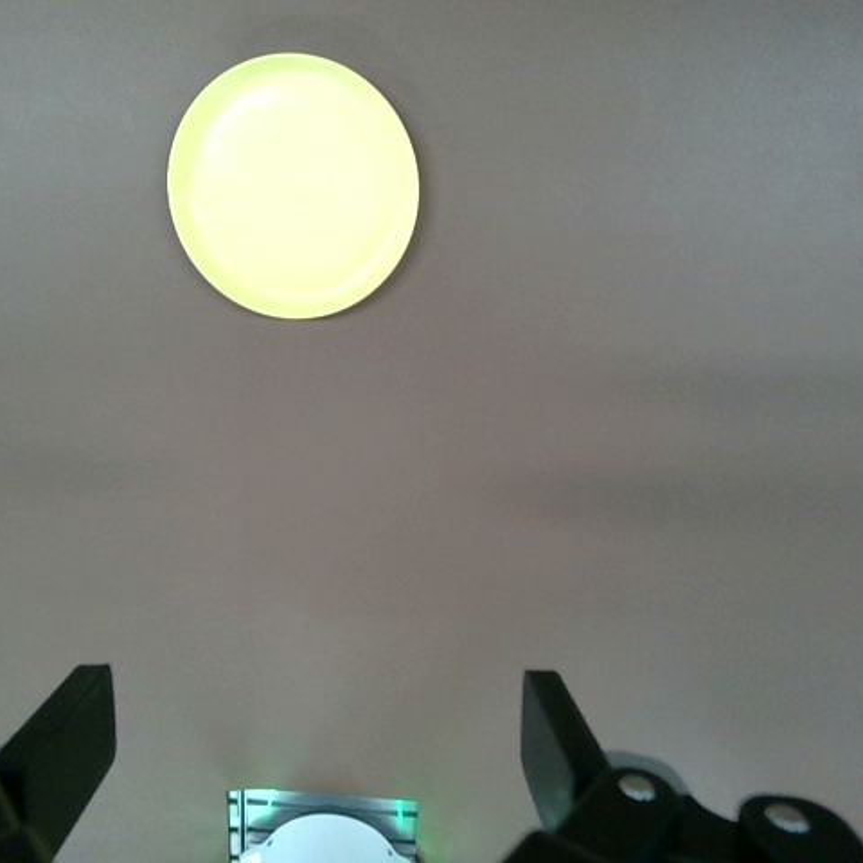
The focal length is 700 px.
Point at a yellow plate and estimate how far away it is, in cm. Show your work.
Pixel: (292, 171)
Edges: (293, 54), (293, 317)
Apparent size = 317 - 54 = 263 px
True size ~ 18.5 cm
Depth = focal length * true size / apparent size = 700 * 18.5 / 263 = 49.2 cm
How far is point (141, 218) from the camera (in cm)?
53.5
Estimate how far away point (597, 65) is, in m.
0.488
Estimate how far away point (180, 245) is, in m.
0.541
